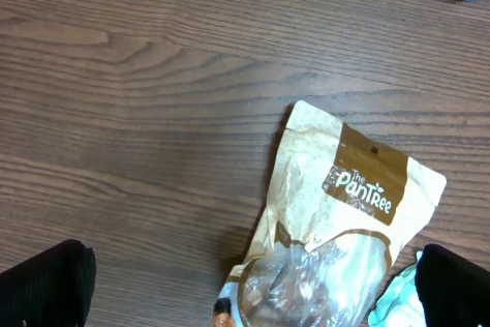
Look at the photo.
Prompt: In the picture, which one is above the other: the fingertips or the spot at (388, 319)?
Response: In the picture, the fingertips are above the spot at (388, 319).

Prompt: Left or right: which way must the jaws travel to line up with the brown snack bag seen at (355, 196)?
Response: Right, that's it.

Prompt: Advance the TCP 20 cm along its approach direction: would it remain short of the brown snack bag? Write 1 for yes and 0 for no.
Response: 0

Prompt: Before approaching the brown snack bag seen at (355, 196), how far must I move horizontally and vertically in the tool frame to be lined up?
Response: You'd move 8.2 cm to the right and 7.9 cm down.

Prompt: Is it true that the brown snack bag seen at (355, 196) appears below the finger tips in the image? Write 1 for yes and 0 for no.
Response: 0.

